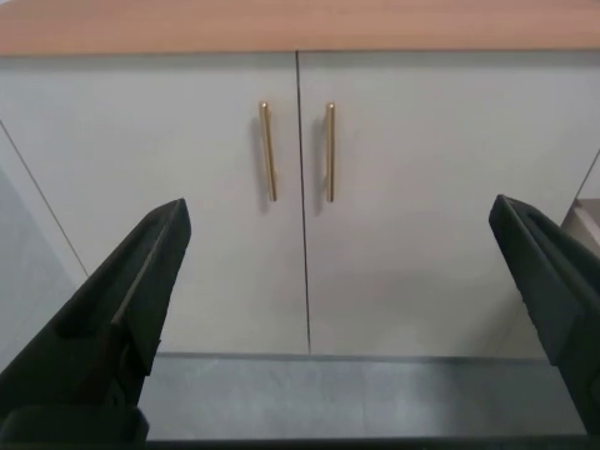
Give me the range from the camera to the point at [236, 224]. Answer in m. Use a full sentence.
In camera coordinates, the point at [236, 224] has a depth of 0.646 m.
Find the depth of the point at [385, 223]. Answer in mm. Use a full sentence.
The point at [385, 223] lies at roughly 630 mm from the camera.
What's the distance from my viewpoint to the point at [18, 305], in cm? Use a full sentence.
Measured from the camera, the point at [18, 305] is 61.8 cm away.
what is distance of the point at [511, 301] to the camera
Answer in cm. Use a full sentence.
Looking through the camera, the point at [511, 301] is about 74.2 cm away.
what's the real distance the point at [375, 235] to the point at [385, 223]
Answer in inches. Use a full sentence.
The straight-line distance between the point at [375, 235] and the point at [385, 223] is 1.1 in.
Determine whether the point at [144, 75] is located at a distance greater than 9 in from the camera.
yes
